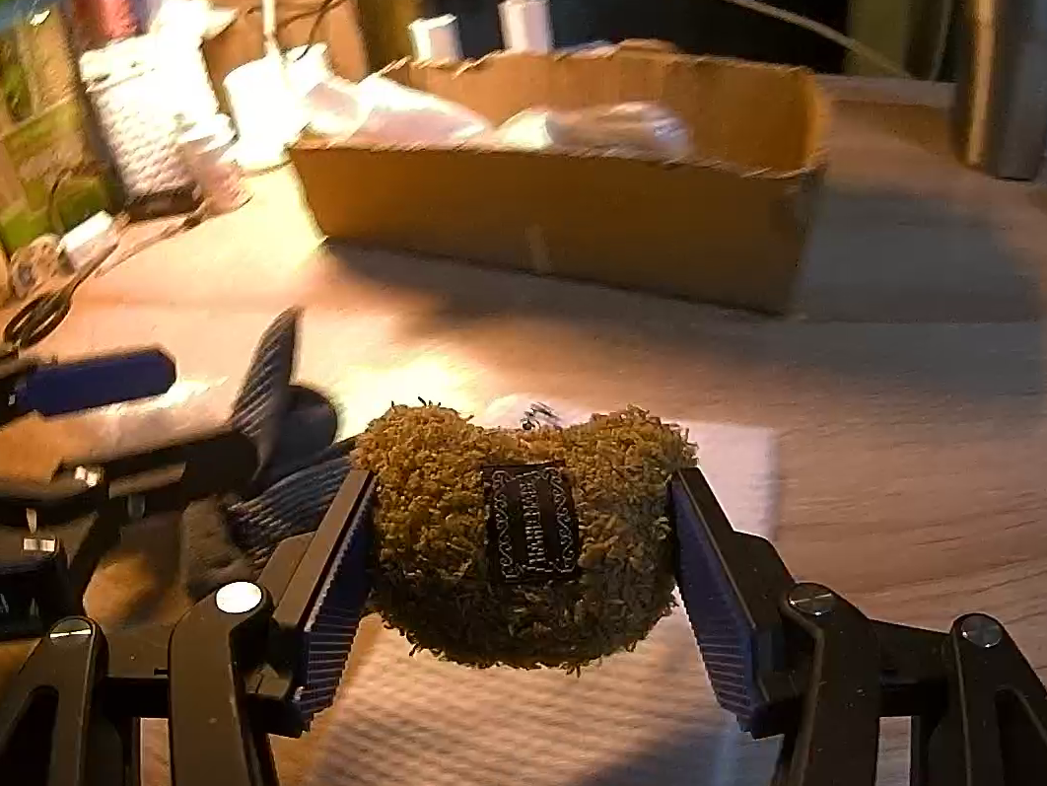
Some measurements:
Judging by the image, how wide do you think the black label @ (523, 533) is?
roughly 1.6 cm

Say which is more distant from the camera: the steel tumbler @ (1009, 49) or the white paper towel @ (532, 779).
the steel tumbler

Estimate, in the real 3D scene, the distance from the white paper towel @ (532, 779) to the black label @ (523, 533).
roughly 7.6 cm

